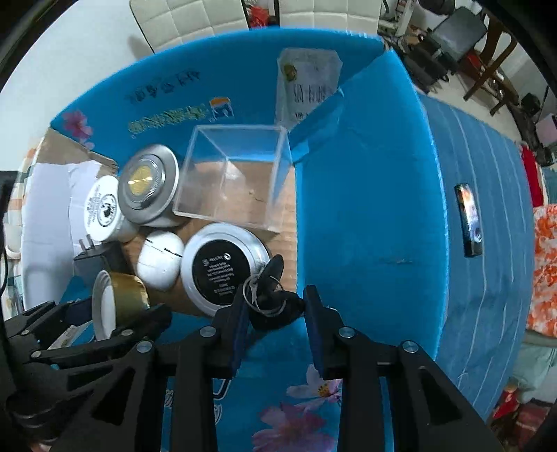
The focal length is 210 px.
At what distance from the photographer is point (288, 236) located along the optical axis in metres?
0.173

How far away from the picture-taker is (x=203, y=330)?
78mm

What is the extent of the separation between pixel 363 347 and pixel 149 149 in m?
0.191

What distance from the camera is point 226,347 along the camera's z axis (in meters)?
0.073

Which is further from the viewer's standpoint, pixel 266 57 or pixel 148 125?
pixel 148 125

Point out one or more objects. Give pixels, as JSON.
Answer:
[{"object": "wire ring", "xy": [270, 296]}, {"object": "blue striped cloth", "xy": [487, 278]}]

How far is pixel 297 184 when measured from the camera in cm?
17.7

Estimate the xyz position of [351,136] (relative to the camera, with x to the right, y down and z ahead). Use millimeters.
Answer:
(46, -62, 117)

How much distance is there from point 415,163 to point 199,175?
167mm

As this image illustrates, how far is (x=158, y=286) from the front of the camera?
16.4cm

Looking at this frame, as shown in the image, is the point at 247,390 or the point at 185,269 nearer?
the point at 247,390

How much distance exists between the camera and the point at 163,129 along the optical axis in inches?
6.01

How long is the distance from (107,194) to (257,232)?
0.152 metres

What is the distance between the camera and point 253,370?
0.124 metres

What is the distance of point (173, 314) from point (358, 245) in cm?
16.3

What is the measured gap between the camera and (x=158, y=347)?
0.069 meters

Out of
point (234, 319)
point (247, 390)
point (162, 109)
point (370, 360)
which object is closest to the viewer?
point (370, 360)

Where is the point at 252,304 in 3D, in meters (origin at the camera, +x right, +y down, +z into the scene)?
(-0.013, 0.036, 0.109)
